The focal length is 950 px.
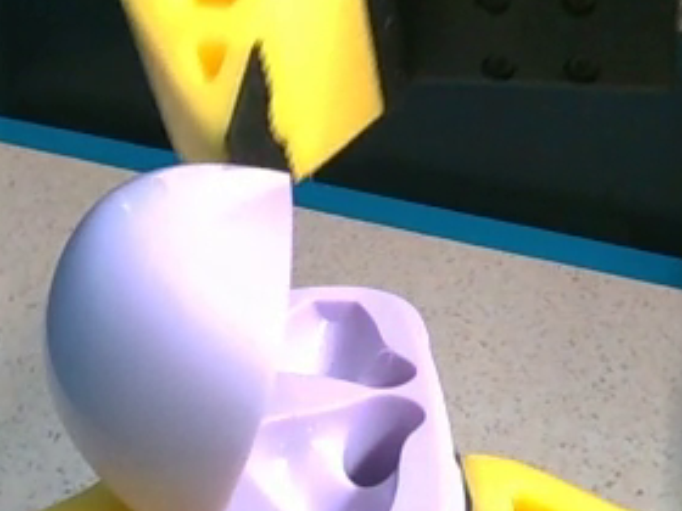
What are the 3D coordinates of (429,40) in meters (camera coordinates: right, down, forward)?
(0.017, -0.042, 0.184)

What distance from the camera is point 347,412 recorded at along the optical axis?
0.085 metres

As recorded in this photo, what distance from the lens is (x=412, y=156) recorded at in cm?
79.8

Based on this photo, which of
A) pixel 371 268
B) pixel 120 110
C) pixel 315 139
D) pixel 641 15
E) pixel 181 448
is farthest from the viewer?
pixel 120 110

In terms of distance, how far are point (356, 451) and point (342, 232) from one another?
2.163 feet

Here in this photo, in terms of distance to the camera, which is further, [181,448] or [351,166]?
[351,166]

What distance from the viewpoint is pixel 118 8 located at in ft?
2.698

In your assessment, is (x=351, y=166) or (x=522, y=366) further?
(x=351, y=166)

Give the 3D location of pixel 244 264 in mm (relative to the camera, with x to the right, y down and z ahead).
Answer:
(-7, 1, 70)

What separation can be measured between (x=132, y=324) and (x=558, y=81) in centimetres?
13.2

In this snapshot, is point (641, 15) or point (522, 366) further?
point (522, 366)

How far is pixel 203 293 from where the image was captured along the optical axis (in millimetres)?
68

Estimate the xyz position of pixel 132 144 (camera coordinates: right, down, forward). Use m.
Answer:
(-0.195, -0.104, 0.880)

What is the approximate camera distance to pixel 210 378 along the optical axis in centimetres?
6.5

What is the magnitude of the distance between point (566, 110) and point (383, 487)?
0.693 meters

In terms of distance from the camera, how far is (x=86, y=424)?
6.9 cm

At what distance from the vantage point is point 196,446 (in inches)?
2.64

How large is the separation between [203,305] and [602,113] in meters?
0.705

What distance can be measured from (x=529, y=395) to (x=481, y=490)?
0.516 meters

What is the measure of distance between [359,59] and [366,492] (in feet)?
0.303

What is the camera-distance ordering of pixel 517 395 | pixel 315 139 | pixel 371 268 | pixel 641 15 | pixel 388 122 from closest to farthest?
1. pixel 315 139
2. pixel 641 15
3. pixel 517 395
4. pixel 371 268
5. pixel 388 122

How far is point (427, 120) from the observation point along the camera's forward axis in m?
0.778

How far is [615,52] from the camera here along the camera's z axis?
17.3cm
